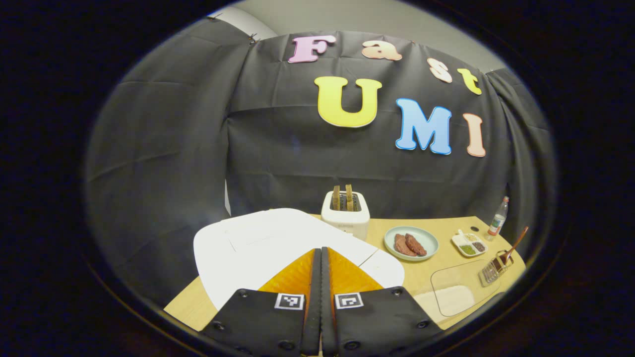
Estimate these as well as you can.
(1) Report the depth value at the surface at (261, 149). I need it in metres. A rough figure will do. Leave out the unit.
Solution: 0.80
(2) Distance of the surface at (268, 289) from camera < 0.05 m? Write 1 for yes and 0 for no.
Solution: 0
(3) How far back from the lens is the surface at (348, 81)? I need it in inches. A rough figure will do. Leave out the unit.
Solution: 27
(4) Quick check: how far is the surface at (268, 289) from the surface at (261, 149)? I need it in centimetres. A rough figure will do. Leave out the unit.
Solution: 83
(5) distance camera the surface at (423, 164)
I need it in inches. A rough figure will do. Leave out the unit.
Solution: 27
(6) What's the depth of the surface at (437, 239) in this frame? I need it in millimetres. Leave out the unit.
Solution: 431
